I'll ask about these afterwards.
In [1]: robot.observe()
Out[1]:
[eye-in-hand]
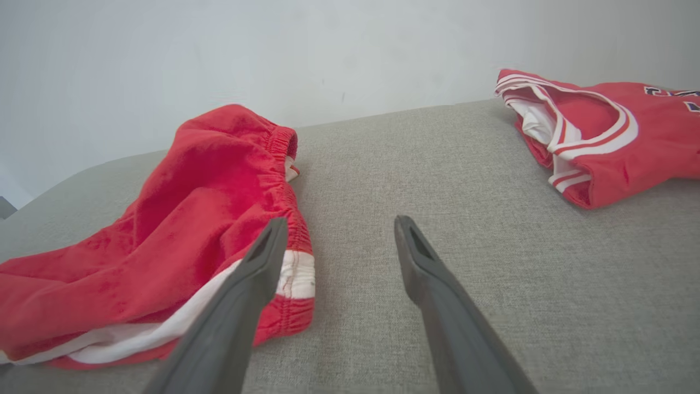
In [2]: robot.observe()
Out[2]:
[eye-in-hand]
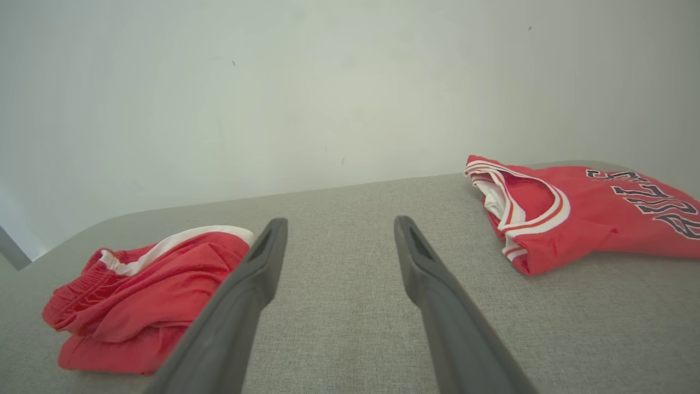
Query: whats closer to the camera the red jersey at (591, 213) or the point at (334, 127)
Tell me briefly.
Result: The red jersey at (591, 213), I think.
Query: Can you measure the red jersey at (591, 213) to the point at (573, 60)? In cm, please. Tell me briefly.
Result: 42.6 cm
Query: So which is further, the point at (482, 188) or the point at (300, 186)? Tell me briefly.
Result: Farther: the point at (300, 186)
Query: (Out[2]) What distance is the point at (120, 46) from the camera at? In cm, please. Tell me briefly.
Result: It's roughly 56.1 cm from the lens.
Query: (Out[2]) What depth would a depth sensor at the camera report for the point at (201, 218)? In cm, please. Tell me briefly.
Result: 44.2 cm, roughly.
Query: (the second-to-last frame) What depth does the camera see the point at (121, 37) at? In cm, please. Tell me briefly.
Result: The point at (121, 37) sits about 51.5 cm away.
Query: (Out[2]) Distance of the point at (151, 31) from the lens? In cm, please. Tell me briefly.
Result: Maybe 54.2 cm.
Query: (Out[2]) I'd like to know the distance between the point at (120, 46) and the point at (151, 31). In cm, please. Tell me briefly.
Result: Close to 8.7 cm.
